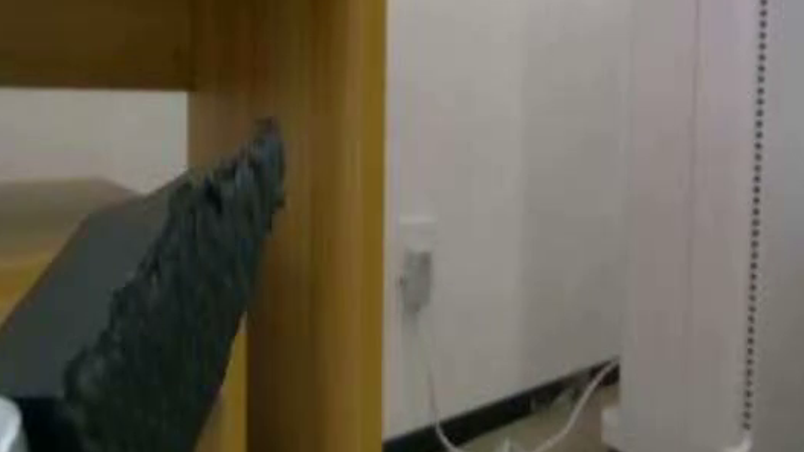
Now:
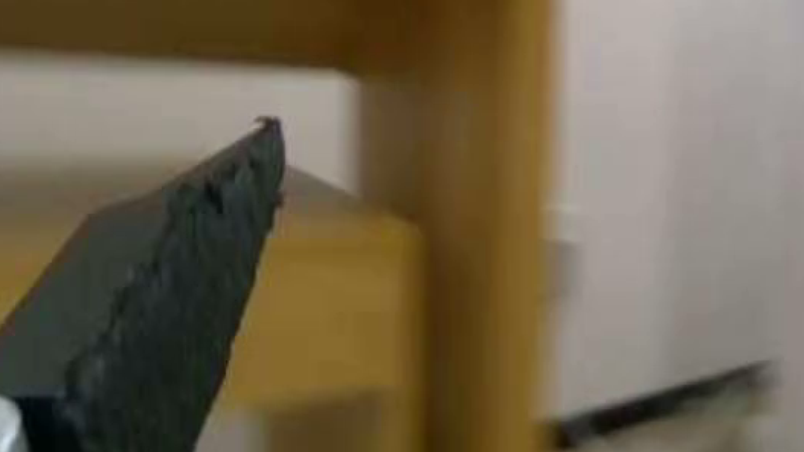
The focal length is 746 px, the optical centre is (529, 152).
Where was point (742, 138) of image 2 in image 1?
[592, 143]
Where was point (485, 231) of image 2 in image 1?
[320, 244]
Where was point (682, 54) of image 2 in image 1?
[533, 64]
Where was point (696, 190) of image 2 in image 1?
[550, 195]
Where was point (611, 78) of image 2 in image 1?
[463, 89]
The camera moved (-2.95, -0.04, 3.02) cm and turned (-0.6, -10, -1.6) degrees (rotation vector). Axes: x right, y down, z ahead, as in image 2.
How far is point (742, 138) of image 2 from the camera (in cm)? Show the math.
In image 1: (592, 143)
Lens distortion: small
Without the rotation = (592, 143) rotated by (0.6, 10, 1.6) degrees = (727, 138)
Disparity in x = 727 - 742 = -15 px
Pixels from centre = 727 - 529 = 198 px
Depth = (focal length × move right - pixels from centre × move ahead) / disparity = (746 × (-2.95) - 198 × 3.02) / (-15) = (-2200.7 - 597.96) / (-15) = -2798.66 / (-15) = 186.6 cm
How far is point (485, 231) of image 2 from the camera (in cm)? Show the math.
In image 1: (320, 244)
Lens distortion: small, but non-square pixels can throw off triangulation
Depth ≈ 61.4 cm
